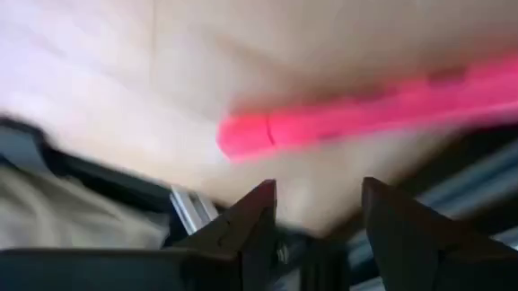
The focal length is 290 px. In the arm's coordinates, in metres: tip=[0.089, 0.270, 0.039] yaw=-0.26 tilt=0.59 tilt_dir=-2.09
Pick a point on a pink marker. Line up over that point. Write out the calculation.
Pink marker: pixel (494, 92)
Spot straight below the gripper: (326, 108)
Error right in the image ≈ 0.062 m
Error up in the image ≈ 0.022 m
Image right, in the arm's axes = (cos(yaw), sin(yaw)) = (cos(-0.26), sin(-0.26)) = (0.966, -0.257)
Image up, in the arm's axes = (-sin(yaw), cos(yaw)) = (0.257, 0.966)
Move = error right · image right + error up · image up = 0.062 · (0.966, -0.257) + 0.022 · (0.257, 0.966) = (0.066, 0.005) m
New position = tip + move = (0.089, 0.270) + (0.066, 0.005) = (0.155, 0.275) m
Distance to move = √(0.066² + 0.005²) = 0.066 m
Lined up to begin with (within 0.02 m)? 0.066 ≥ 0.02, so no
